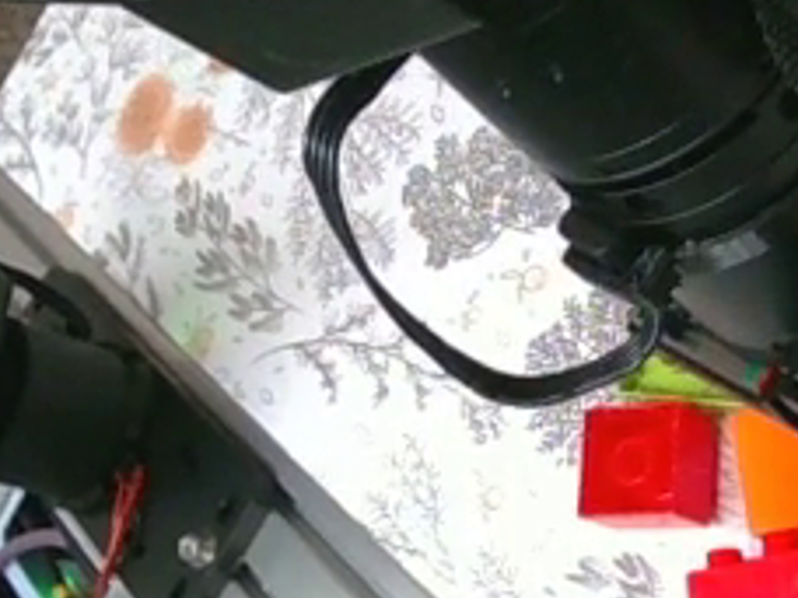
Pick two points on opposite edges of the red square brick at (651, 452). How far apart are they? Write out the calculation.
Real span ≈ 3.4 cm
Edge pixels: (651, 403), (651, 526)
Span in the image = 526 − 403 = 123 px
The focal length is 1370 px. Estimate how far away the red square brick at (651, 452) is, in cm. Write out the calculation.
Distance = focal length × real span / span in the image = 1370 × 3.4 / 123 = 37.9 cm
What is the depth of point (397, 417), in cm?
46.7
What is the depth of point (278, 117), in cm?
56.6
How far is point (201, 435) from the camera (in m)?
0.512
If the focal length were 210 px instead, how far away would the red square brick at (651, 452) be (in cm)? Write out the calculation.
Distance = focal length × real span / span in the image = 210 × 3.4 / 123 = 5.8 cm
